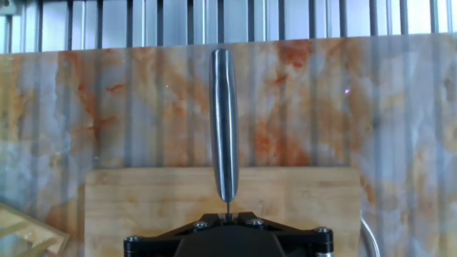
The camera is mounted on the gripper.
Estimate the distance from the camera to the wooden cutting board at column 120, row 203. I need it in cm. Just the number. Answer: 39.0
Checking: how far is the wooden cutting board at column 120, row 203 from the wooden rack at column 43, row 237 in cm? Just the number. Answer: 10.1
